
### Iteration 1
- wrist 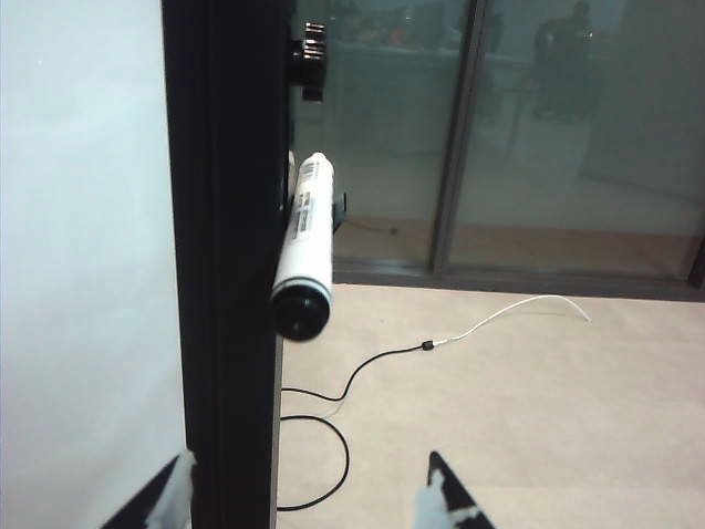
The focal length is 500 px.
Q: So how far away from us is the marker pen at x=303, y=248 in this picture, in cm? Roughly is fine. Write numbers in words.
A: fourteen centimetres

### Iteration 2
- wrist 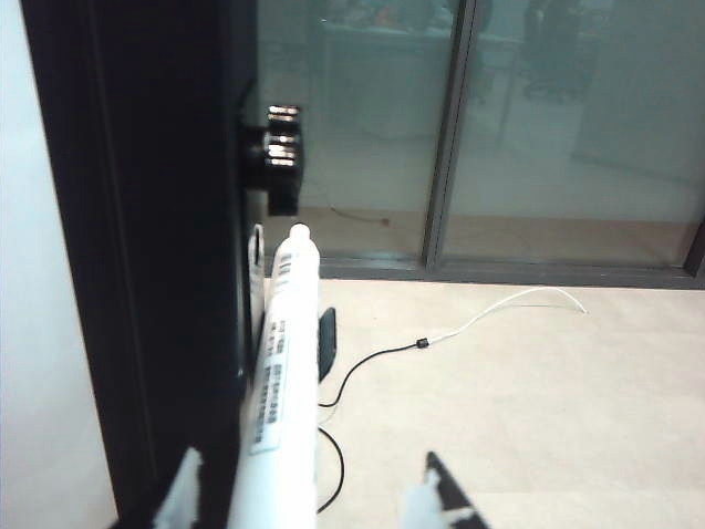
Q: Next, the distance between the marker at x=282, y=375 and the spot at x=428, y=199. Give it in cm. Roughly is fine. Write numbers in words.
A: one hundred sixty-one centimetres
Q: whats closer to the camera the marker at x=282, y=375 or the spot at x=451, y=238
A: the marker at x=282, y=375
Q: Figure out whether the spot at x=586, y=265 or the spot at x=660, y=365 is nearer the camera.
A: the spot at x=660, y=365

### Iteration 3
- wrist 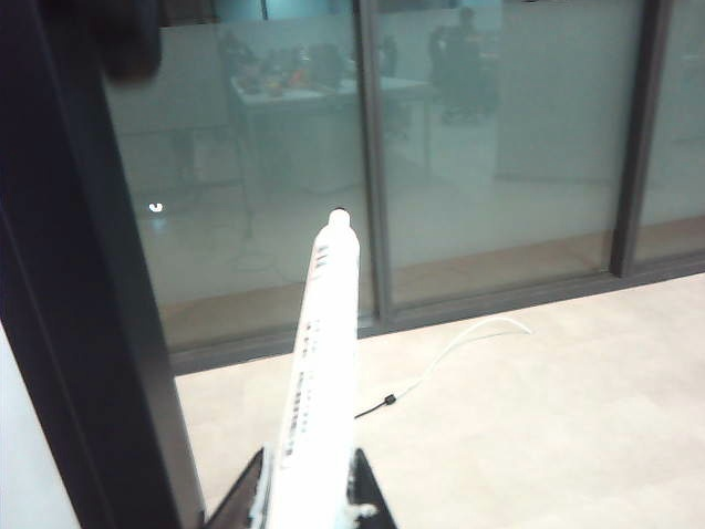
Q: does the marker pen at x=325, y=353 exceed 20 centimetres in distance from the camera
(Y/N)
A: N
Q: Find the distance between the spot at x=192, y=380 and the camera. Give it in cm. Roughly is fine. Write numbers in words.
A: one hundred seventy-four centimetres
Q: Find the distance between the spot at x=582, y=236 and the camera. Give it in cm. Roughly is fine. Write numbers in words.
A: one hundred ninety-seven centimetres
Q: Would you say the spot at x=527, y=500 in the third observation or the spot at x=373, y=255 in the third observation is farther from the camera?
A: the spot at x=373, y=255 in the third observation

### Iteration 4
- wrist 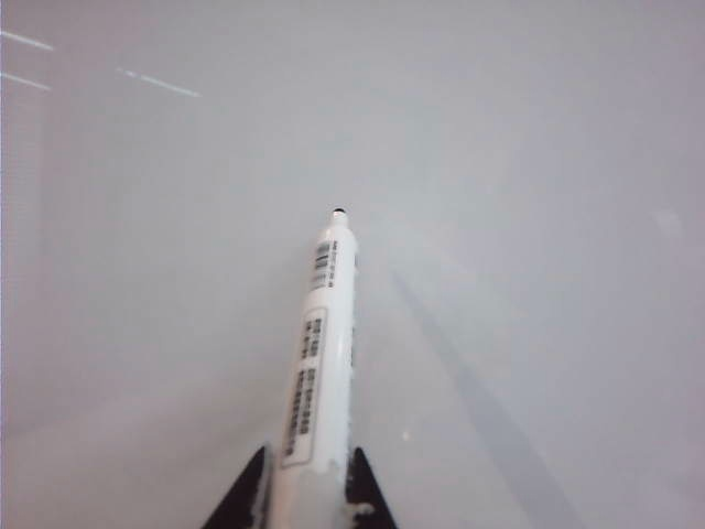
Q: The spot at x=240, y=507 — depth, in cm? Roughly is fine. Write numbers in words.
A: eight centimetres
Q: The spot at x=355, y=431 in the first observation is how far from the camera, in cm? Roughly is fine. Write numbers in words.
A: one hundred twenty-three centimetres
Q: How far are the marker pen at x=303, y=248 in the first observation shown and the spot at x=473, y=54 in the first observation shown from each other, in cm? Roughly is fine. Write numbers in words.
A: one hundred fifty-three centimetres
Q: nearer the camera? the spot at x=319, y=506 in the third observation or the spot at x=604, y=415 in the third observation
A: the spot at x=319, y=506 in the third observation
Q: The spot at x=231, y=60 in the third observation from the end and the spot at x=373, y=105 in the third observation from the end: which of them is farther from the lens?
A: the spot at x=373, y=105 in the third observation from the end
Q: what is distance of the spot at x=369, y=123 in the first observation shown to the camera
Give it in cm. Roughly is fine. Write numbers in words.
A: one hundred fifty-nine centimetres
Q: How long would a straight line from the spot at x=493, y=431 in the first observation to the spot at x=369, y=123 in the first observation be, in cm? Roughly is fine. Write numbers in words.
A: ninety-seven centimetres
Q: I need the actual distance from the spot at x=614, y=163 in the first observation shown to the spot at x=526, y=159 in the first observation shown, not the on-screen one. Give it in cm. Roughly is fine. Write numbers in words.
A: thirty centimetres
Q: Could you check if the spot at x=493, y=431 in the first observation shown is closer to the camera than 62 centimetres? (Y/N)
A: N
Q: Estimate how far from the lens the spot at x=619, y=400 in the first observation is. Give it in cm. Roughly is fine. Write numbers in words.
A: one hundred thirty-eight centimetres
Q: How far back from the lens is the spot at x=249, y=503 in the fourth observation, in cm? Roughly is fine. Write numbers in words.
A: eight centimetres
